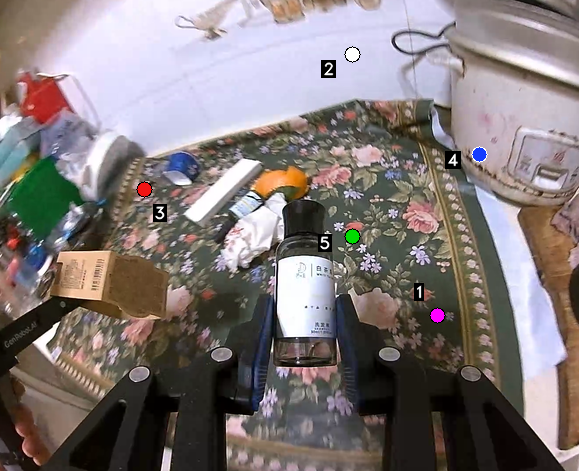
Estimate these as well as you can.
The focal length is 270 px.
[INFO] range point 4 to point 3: 0.665 m
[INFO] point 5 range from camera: 0.329 m
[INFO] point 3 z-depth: 0.576 m
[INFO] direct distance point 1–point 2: 0.420 m
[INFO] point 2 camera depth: 0.381 m
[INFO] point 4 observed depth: 0.271 m
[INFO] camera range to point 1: 0.233 m
